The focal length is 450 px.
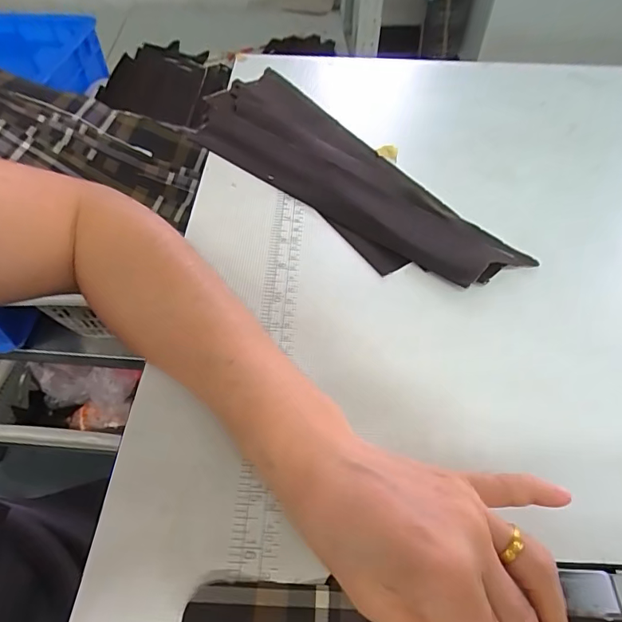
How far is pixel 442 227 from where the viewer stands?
1.079 feet

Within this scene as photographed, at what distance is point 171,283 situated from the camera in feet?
0.778

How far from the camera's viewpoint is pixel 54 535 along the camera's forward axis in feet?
1.156

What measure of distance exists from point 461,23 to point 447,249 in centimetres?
251.2

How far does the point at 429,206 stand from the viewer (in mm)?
345

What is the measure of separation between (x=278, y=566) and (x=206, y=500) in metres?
0.047

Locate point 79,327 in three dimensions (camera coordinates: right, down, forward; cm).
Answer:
(-27.8, 2.0, 53.4)

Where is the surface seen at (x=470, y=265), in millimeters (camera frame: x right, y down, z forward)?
(110, -31, 308)

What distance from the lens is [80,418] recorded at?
2.794ft

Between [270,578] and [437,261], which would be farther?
[437,261]

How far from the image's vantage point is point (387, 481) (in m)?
0.184

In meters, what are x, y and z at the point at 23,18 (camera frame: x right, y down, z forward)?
(-0.464, -0.472, 0.720)

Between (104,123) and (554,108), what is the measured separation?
48.4 centimetres

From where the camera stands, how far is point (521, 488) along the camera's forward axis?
20.0cm

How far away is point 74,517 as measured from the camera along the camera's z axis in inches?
14.85

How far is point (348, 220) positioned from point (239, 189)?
99mm

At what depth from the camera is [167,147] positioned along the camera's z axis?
52.6 centimetres

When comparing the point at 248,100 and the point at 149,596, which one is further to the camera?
the point at 248,100

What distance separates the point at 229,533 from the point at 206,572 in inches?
0.72

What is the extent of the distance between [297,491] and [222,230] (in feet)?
0.691

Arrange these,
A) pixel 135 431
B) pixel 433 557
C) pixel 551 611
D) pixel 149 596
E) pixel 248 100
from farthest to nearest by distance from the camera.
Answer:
1. pixel 248 100
2. pixel 135 431
3. pixel 149 596
4. pixel 551 611
5. pixel 433 557

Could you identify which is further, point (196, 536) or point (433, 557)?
point (196, 536)

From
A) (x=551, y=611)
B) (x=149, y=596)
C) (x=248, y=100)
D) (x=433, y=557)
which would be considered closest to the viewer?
(x=433, y=557)
